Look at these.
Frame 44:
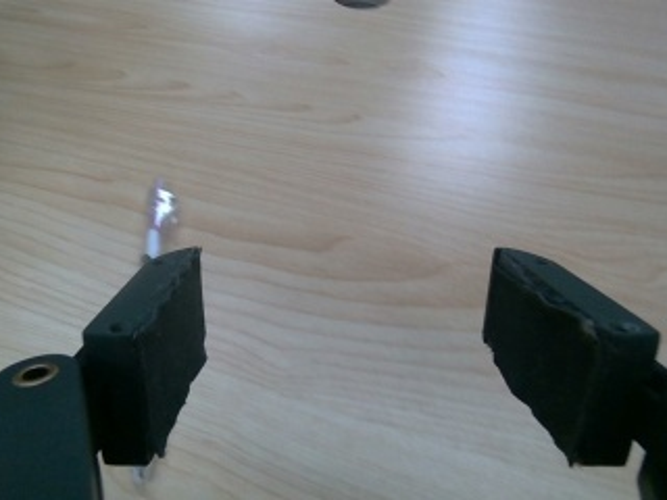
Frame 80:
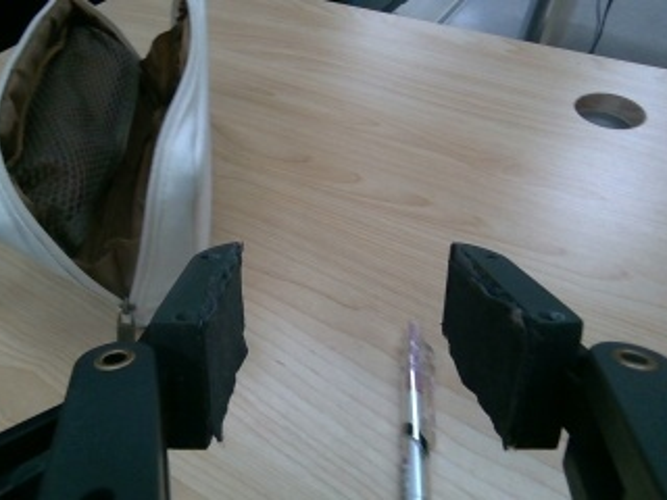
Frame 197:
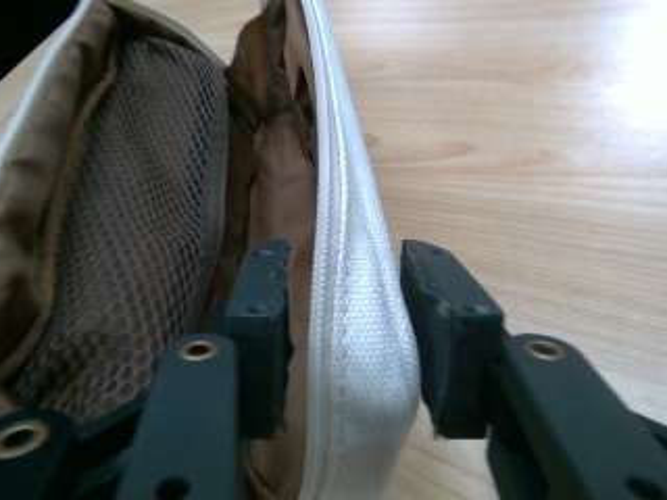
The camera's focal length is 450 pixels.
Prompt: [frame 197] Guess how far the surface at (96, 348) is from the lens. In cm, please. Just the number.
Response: 11

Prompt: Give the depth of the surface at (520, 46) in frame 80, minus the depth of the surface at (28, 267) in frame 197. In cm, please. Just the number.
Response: 33

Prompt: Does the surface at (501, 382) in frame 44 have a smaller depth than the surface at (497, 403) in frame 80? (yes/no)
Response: no

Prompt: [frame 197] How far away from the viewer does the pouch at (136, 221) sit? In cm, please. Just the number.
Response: 14

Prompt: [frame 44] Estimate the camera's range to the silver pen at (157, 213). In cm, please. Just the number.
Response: 23

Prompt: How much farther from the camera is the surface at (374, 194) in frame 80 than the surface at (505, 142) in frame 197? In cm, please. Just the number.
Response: 9

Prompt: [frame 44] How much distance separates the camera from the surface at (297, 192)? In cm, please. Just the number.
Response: 25

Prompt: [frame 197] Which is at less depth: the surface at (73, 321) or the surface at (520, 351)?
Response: surface at (520, 351)

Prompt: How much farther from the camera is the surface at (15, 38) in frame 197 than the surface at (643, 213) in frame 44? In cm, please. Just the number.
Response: 35

